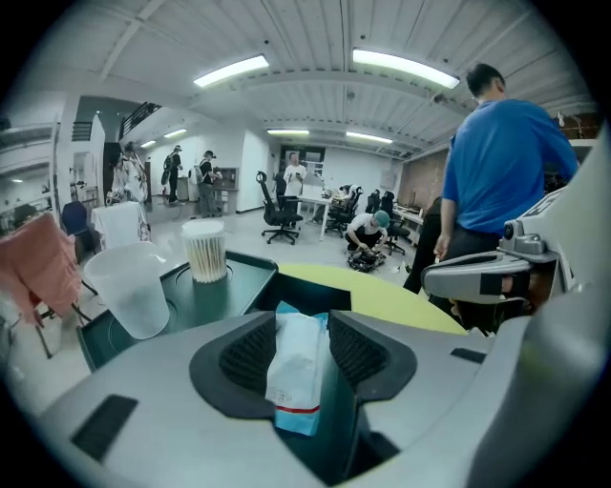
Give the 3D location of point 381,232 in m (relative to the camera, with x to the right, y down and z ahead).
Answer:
(1.264, -0.168, 2.212)

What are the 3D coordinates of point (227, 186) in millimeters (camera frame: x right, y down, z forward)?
(-2215, -1629, 3777)

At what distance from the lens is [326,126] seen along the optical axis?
3626 millimetres

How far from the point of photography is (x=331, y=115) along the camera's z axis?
317.4 centimetres

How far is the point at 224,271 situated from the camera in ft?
0.65

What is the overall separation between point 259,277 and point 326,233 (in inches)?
121.81

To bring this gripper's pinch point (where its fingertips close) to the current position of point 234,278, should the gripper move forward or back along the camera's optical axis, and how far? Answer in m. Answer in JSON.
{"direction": "forward", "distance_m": 0.088}

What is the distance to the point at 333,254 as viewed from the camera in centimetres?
229.3

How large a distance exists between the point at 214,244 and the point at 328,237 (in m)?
2.92

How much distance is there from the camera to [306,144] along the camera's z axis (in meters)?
5.01

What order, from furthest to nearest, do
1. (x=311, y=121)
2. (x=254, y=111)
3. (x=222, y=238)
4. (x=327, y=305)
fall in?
(x=311, y=121)
(x=254, y=111)
(x=327, y=305)
(x=222, y=238)

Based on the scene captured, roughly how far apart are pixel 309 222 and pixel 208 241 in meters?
3.90

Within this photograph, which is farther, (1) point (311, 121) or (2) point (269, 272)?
(1) point (311, 121)

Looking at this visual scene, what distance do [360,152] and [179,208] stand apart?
633.3 centimetres

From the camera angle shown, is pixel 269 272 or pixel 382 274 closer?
pixel 269 272

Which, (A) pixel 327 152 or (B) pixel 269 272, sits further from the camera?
(A) pixel 327 152

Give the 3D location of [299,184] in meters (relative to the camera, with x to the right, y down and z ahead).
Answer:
(-0.099, -1.175, 2.817)

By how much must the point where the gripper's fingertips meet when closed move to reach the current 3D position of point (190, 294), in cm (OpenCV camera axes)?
(-15.3, 1.4, 4.2)

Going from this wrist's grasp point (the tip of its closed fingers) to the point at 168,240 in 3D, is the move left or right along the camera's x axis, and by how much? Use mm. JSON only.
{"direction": "left", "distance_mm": 2369}

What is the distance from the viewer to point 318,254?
2.24m

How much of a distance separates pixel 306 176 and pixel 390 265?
7.096ft

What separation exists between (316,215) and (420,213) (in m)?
2.89

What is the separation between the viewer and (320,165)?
17.159 ft

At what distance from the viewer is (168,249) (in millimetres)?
1741

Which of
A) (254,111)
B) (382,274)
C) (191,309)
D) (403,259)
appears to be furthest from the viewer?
(254,111)

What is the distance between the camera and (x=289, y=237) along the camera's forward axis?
2505 mm

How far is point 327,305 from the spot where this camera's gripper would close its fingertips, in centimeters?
12.4
